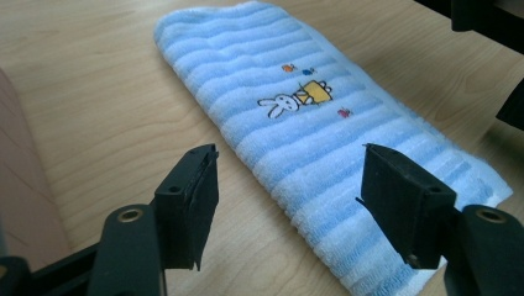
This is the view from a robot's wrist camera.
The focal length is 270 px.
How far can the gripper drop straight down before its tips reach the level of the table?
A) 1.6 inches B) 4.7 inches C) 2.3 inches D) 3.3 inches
C
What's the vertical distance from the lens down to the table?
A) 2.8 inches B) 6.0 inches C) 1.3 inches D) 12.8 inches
B
